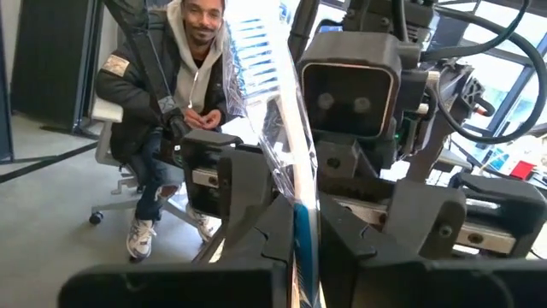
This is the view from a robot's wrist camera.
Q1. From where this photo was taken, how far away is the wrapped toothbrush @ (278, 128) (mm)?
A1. 94 mm from the camera.

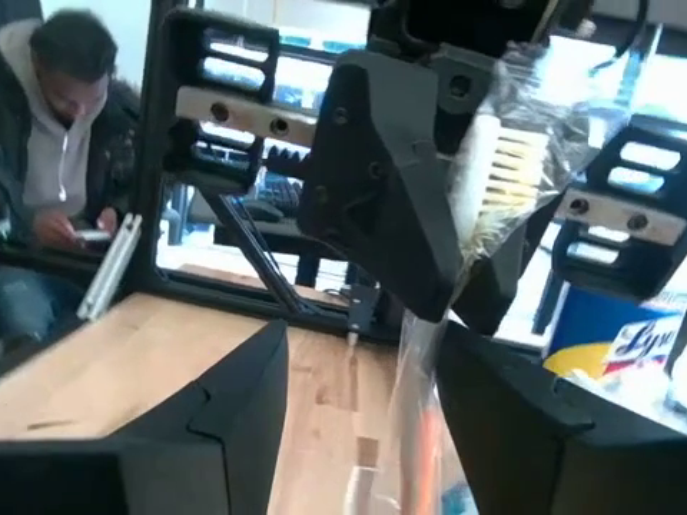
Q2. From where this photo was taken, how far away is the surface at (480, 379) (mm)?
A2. 82 mm from the camera.

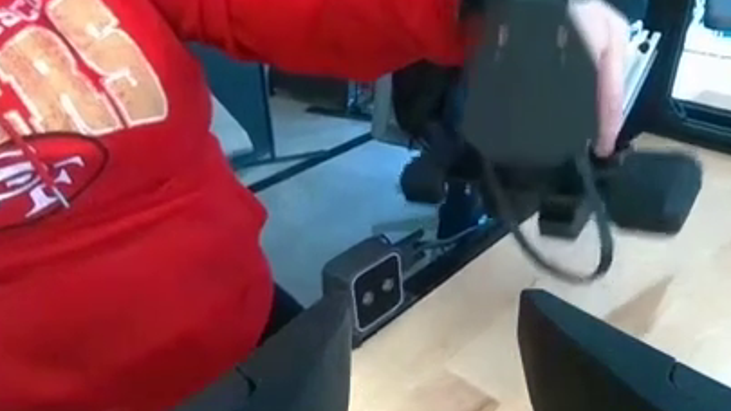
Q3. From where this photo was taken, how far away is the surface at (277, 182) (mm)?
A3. 2271 mm from the camera.

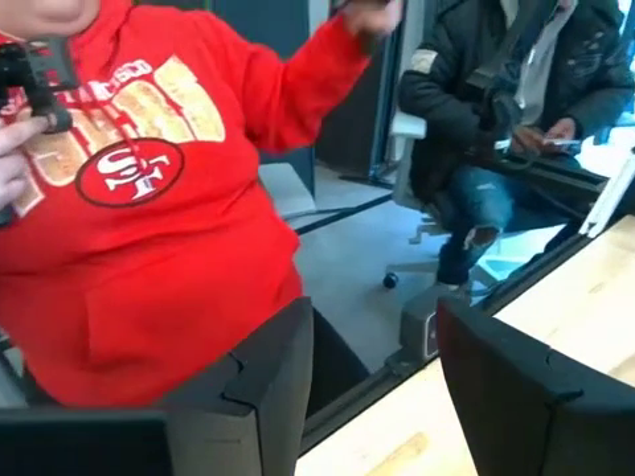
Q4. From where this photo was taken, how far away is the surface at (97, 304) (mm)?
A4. 419 mm from the camera.

